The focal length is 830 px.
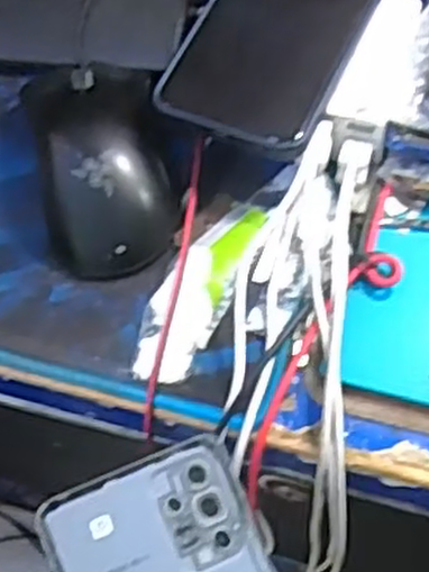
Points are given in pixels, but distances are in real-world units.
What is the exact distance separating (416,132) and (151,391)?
17.6 cm

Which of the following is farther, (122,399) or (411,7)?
(411,7)

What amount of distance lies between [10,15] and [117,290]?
7.40 inches

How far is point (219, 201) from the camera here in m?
0.42

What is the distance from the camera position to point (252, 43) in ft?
1.37

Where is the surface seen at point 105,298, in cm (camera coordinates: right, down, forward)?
(-5.3, 0.6, 40.6)

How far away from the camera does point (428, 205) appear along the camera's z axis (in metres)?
0.41

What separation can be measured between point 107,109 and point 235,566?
23.5 cm

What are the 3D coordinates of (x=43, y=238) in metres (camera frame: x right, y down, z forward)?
(-0.086, -0.024, 0.427)

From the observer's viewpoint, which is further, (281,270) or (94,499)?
(281,270)

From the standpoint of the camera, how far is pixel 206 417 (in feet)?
1.22

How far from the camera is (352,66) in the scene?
0.42 m

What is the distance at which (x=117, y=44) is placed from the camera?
1.541 feet

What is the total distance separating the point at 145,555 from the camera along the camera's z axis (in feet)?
1.00

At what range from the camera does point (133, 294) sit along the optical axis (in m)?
0.41

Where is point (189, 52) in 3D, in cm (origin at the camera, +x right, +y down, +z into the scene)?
(-1.2, -11.6, 41.9)

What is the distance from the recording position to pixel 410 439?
1.177 ft

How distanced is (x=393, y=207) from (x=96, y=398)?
0.17m

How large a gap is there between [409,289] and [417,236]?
3.0 cm

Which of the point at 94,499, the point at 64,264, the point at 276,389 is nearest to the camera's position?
the point at 94,499

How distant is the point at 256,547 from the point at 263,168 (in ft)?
0.66

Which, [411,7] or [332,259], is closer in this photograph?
[332,259]

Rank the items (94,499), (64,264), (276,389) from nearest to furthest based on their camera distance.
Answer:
(94,499)
(276,389)
(64,264)
